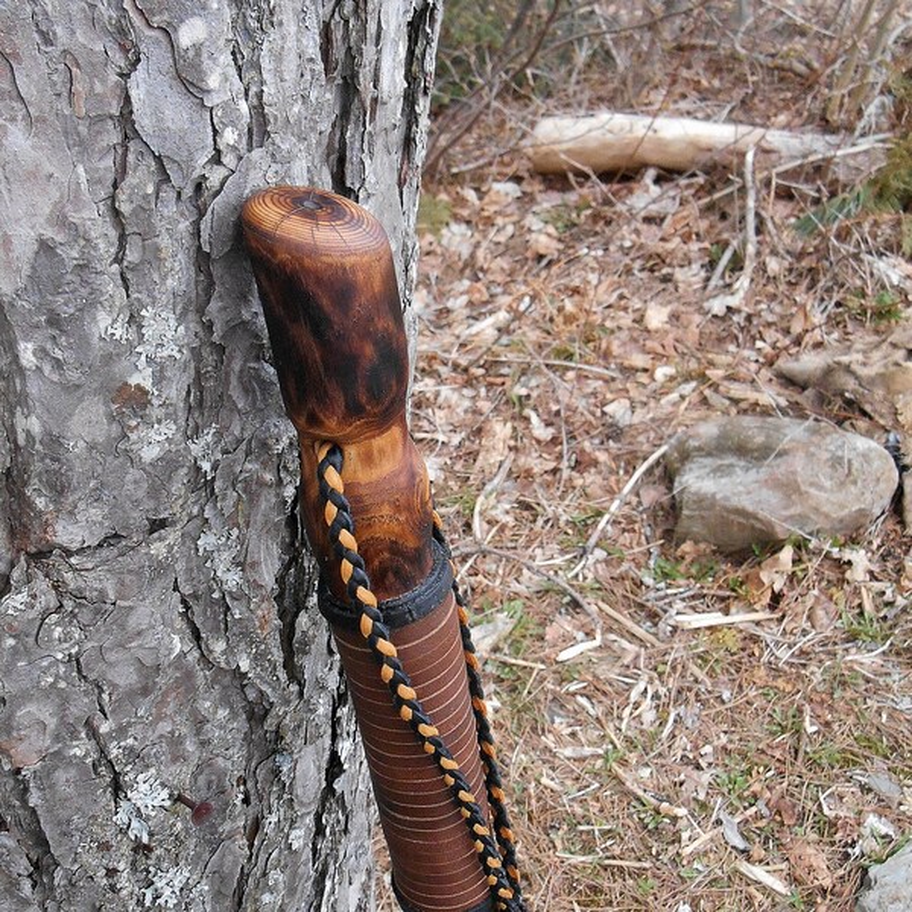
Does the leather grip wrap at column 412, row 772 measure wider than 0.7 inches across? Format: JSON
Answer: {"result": true}
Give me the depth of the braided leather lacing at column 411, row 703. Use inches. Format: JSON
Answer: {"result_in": 19.9}
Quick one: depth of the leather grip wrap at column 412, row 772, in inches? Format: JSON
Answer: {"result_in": 20.7}
